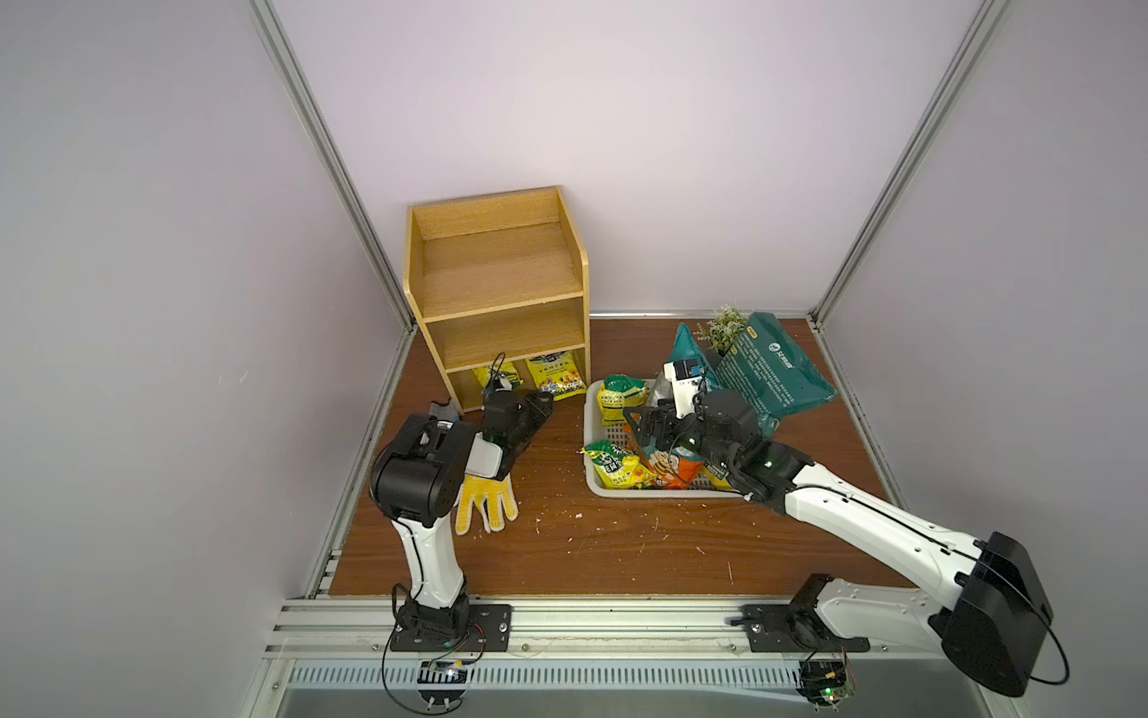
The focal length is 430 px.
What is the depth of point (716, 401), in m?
0.595
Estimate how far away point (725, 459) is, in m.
0.614
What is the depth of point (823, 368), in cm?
115.3
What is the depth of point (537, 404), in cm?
92.0
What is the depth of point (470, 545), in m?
0.854
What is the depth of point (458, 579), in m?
0.666
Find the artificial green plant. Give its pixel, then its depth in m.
(721, 332), 0.968 m
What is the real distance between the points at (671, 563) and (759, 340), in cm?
45.6
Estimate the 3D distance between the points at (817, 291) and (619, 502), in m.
0.801
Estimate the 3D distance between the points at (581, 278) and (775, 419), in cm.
44.4
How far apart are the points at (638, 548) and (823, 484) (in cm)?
42.5
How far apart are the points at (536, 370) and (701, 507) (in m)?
0.490
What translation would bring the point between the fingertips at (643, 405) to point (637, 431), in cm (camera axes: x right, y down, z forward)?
-1.7, 3.4, -6.8
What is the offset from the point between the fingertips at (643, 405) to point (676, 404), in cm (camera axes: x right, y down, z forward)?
4.1, -1.2, -9.2
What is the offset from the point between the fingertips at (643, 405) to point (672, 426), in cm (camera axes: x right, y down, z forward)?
3.4, 2.2, -9.4
